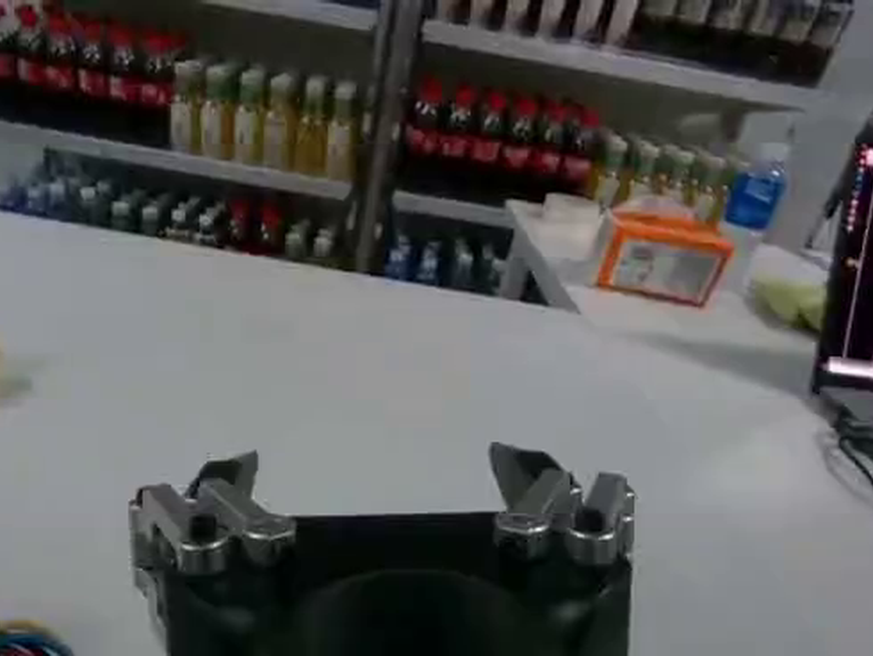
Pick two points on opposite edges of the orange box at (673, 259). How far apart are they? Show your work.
Real size ≈ 15.4 cm
Opposite edges: (597, 244), (721, 269)
Size in pixels = √((721 − 597)² + (269 − 244)²) = 126 px
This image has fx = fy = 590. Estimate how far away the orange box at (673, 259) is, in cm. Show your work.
Distance from the camera = focal length × real size ÷ size in pixels = 590 × 15.4 ÷ 126 = 72.1 cm
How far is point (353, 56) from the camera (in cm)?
154.0
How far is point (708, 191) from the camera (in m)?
1.326
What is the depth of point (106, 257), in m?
0.591
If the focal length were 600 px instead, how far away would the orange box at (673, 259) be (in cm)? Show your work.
Distance from the camera = focal length × real size ÷ size in pixels = 600 × 15.4 ÷ 126 = 73.3 cm
